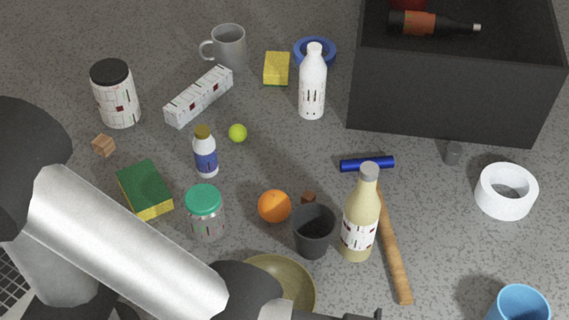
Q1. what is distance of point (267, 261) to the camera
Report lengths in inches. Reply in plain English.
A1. 40.1 inches from the camera.

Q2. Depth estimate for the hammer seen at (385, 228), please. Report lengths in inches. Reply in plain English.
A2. Roughly 42.1 inches.

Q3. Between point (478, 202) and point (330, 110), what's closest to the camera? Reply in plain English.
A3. Point (478, 202), I think.

